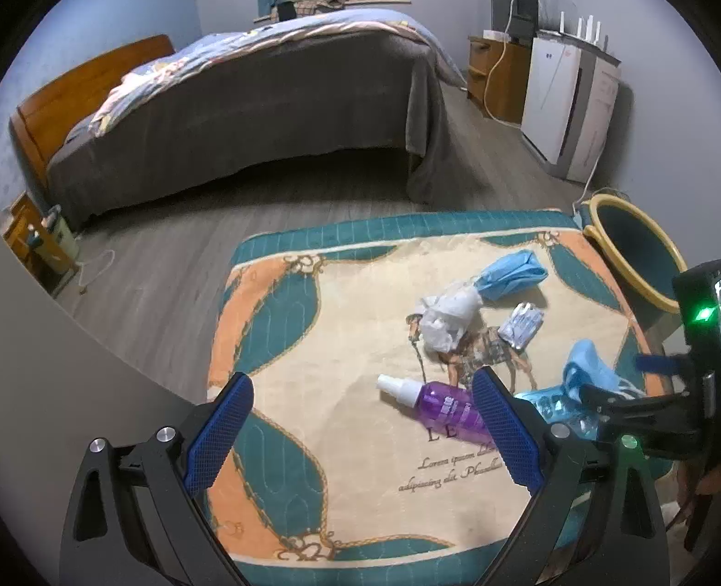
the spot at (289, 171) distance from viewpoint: 93.3 centimetres
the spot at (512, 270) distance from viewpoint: 27.2 centimetres
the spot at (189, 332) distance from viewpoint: 56.3 centimetres
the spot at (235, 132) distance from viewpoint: 68.3 centimetres
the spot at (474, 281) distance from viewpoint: 29.0 centimetres
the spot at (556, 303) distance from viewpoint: 27.0 centimetres
